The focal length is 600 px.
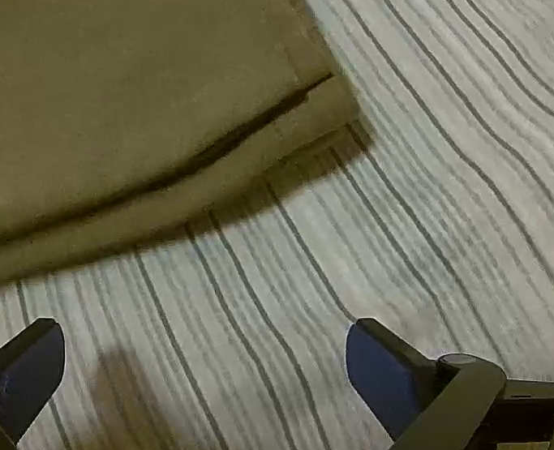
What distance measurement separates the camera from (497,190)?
22.0cm

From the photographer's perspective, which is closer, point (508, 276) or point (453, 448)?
point (453, 448)

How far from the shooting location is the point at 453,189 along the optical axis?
0.739ft

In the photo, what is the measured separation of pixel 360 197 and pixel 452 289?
0.164ft

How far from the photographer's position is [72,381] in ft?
0.711

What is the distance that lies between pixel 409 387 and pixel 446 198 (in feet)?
0.433

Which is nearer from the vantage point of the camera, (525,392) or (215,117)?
(525,392)

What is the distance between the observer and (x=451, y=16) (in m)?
0.245

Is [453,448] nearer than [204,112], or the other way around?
[453,448]

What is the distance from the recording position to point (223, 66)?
0.810 ft

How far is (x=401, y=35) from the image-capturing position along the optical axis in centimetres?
24.7

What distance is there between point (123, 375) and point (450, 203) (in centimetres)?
13.7

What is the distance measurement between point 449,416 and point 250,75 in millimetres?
188

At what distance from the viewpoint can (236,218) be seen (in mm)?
239

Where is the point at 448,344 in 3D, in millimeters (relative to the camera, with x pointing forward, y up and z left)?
(212, -43, -63)

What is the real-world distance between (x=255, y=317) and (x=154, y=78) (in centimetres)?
10.8

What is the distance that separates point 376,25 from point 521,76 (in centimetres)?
6.6

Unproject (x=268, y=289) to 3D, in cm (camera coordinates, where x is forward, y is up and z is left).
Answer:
(22.9, -2.4, 0.3)

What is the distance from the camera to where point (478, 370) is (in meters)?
0.097

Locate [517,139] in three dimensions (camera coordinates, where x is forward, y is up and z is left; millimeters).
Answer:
(222, 32, -94)

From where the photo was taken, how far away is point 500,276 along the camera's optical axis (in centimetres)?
21.2
